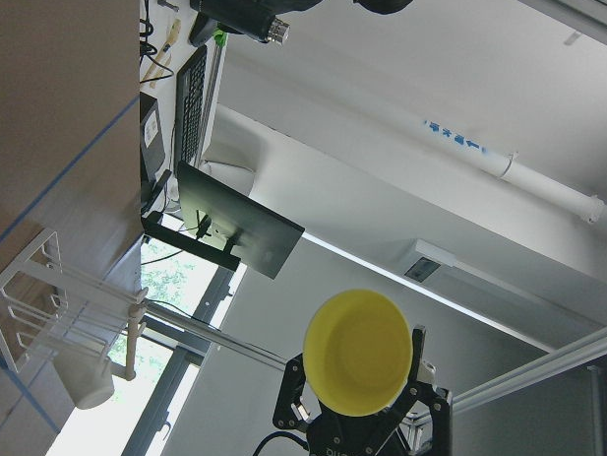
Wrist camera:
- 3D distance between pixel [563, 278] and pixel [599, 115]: 91.0 centimeters
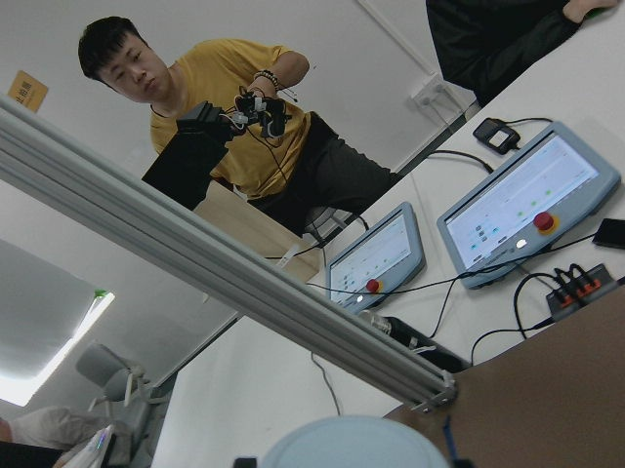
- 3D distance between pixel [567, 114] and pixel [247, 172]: 102.5 centimeters
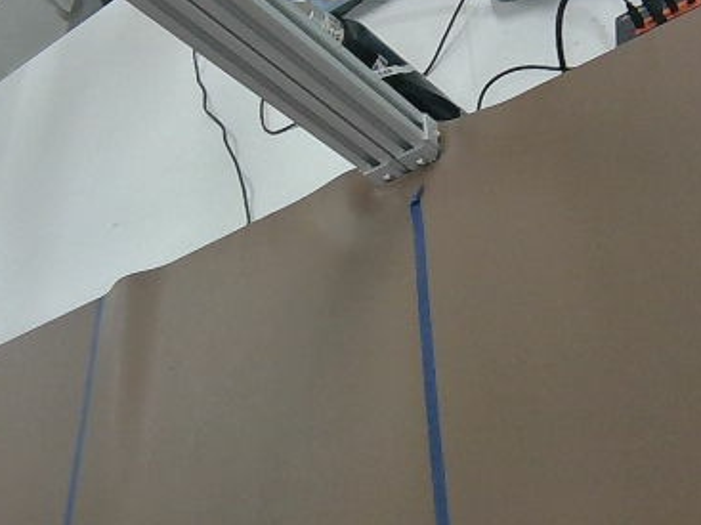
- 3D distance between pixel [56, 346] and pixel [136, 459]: 21.6 centimeters
